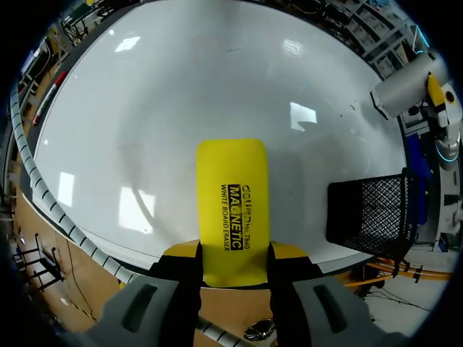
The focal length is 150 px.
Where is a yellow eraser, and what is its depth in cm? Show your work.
Location: (232, 168)
Endpoints: (199, 214), (267, 212)
Size in the image = sqrt((267 - 199)**2 + (214 - 212)**2) = 68 px
Physical size ~ 4.2 cm
Distance from the camera = focal length * physical size / size in the image = 150 * 4.2 / 68 = 9.3 cm
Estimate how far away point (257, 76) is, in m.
0.156
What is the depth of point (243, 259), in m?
0.086
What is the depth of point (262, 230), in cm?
9.0
